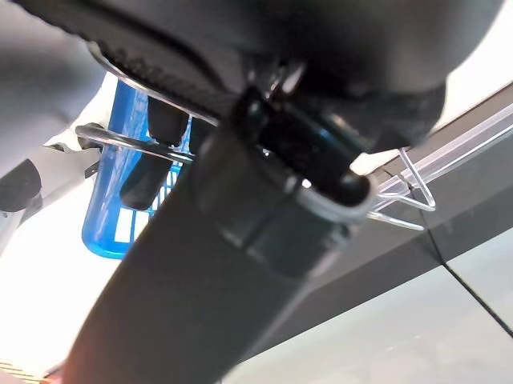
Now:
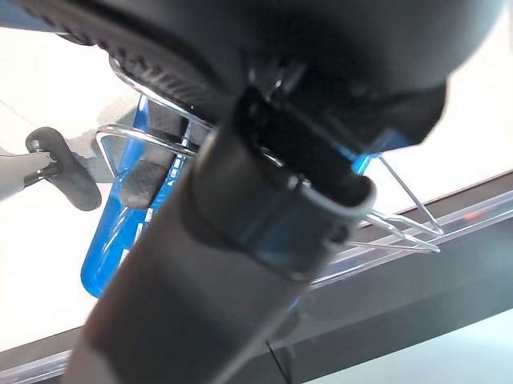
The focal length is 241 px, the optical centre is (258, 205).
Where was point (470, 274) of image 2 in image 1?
out of view
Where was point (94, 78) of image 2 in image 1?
out of view
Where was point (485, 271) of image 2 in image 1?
out of view
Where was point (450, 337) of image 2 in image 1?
out of view
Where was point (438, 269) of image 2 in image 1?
out of view
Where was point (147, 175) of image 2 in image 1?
moved
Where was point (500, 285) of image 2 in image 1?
out of view
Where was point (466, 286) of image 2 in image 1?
out of view
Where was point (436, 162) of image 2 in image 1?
out of view
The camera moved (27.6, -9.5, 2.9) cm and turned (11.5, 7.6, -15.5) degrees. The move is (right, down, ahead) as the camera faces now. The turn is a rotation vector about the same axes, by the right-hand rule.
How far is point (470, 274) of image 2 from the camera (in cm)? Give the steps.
Same point in image 1: out of view, so can't triangulate
Depth ≈ 52.2 cm
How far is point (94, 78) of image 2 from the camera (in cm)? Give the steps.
Same point in image 1: out of view, so can't triangulate
Depth ≈ 43.9 cm
